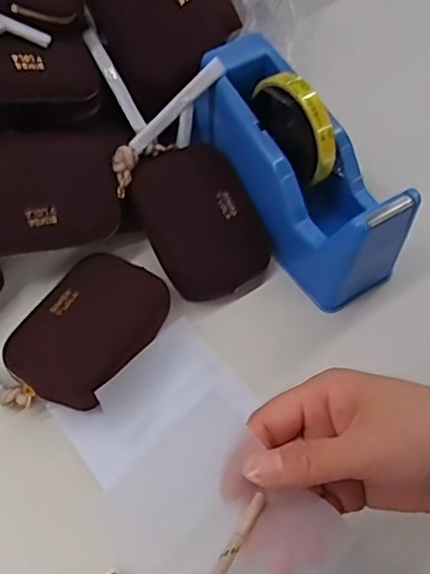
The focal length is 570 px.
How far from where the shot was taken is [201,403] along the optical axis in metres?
0.384

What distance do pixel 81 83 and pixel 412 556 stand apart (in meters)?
0.411

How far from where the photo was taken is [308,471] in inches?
9.81

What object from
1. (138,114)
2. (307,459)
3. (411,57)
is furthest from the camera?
(411,57)

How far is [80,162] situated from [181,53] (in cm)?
11.8

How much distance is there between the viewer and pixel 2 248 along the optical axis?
400 millimetres

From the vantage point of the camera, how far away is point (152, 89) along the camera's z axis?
1.456ft

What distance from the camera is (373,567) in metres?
0.344

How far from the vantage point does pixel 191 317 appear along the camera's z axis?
1.371 ft

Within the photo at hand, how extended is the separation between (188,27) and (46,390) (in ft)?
0.964

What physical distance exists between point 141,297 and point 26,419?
4.52 inches

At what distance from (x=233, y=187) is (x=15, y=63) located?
0.180m

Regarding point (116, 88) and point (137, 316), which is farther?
point (116, 88)

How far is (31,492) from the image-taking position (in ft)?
1.196

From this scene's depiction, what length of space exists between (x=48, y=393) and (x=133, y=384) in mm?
57

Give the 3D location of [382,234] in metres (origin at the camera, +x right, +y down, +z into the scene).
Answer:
(0.112, -0.035, 0.386)

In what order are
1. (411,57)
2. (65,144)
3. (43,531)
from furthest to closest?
(411,57)
(65,144)
(43,531)

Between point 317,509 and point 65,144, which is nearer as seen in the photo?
point 317,509

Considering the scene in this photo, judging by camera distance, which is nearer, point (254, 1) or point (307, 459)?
point (307, 459)

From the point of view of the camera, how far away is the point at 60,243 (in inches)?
16.15

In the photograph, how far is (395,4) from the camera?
2.764ft

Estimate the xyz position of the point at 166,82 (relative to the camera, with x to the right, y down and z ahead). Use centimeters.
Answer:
(-3.7, -15.6, 44.2)

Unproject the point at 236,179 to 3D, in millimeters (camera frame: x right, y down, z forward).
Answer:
(17, -84, 448)
